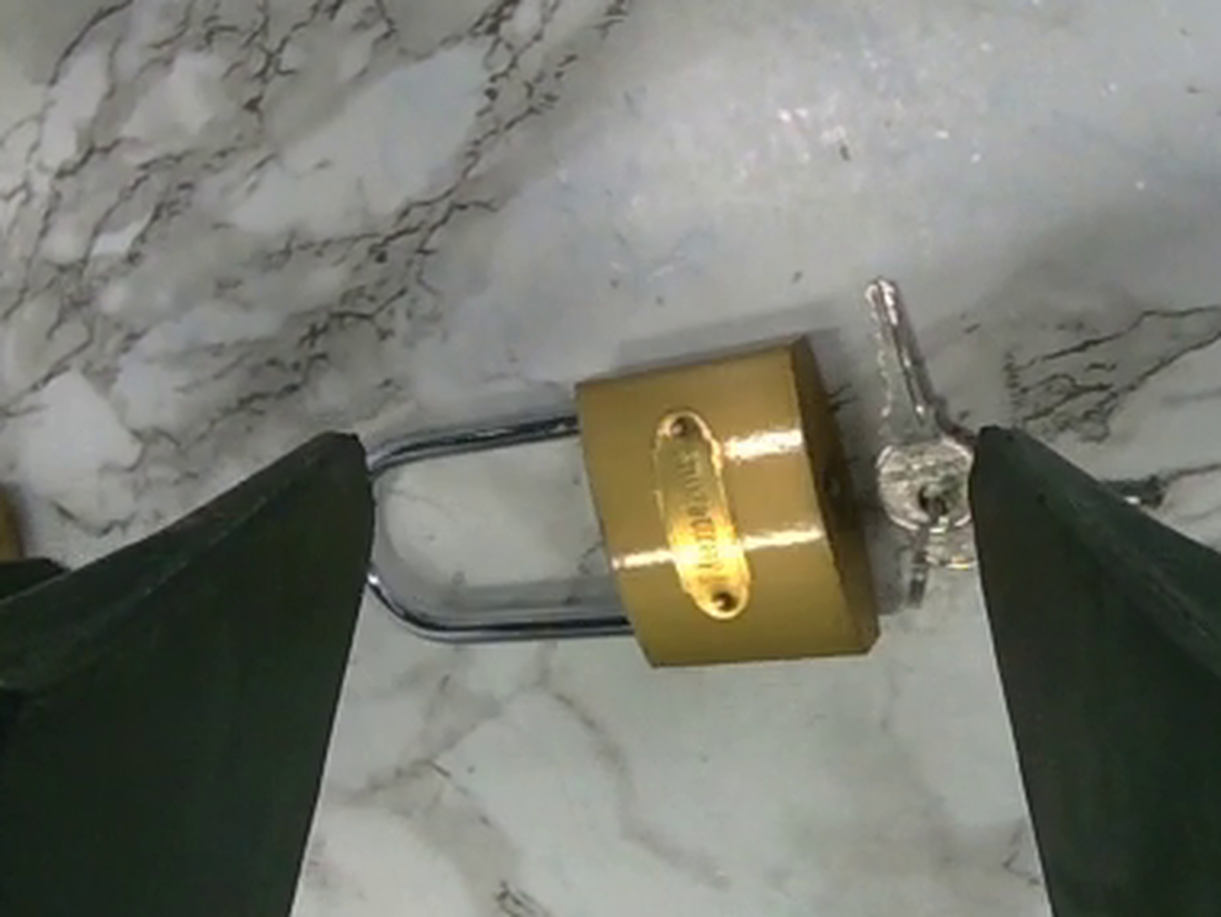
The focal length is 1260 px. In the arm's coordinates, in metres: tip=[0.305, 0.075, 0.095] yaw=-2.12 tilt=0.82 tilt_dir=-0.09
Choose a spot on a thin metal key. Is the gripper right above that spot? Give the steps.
Thin metal key: pixel (921, 466)
Where the gripper would land: (881, 340)
Error right in the picture ~ 0.007 m
Error up in the picture ~ -0.023 m
Picture right, in the arm's axes = (cos(yaw), sin(yaw)) = (cos(-2.12), sin(-2.12)) = (-0.522, -0.853)
Picture up, in the arm's axes = (-sin(yaw), cos(yaw)) = (0.853, -0.522)
Move = error right * picture right + error up * picture up = 0.007 * (-0.522, -0.853) + (-0.023) * (0.853, -0.522) = (-0.023, 0.006) m
Goal = tip + move = (0.305, 0.075) + (-0.023, 0.006) = (0.282, 0.081) m
Distance to move = sqrt((-0.023)**2 + 0.006**2) = 0.024 m
Lined up (within 0.02 m)? 0.024 >= 0.02, so no
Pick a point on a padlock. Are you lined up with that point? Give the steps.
Padlock: pixel (716, 463)
Where the gripper would land: (881, 340)
Error right in the picture ~ -0.026 m
Error up in the picture ~ -0.021 m
Picture right, in the arm's axes = (cos(yaw), sin(yaw)) = (cos(-2.12), sin(-2.12)) = (-0.522, -0.853)
Picture up, in the arm's axes = (-sin(yaw), cos(yaw)) = (0.853, -0.522)
Move = error right * picture right + error up * picture up = -0.026 * (-0.522, -0.853) + (-0.021) * (0.853, -0.522) = (-0.004, 0.033) m
Goal = tip + move = (0.305, 0.075) + (-0.004, 0.033) = (0.301, 0.108) m
Distance to move = sqrt((-0.004)**2 + 0.033**2) = 0.033 m
Lined up (within 0.02 m)? 0.033 >= 0.02, so no
